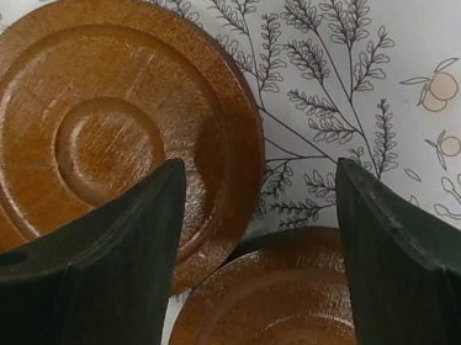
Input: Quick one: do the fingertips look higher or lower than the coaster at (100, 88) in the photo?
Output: In the photo, the fingertips appear lower than the coaster at (100, 88).
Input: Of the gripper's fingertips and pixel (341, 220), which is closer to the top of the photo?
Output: The gripper's fingertips are closer to the top edge than pixel (341, 220).
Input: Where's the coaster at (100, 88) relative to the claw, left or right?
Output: From what I can see, left.
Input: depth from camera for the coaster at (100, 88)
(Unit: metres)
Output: The camera is 0.167 m from the coaster at (100, 88).
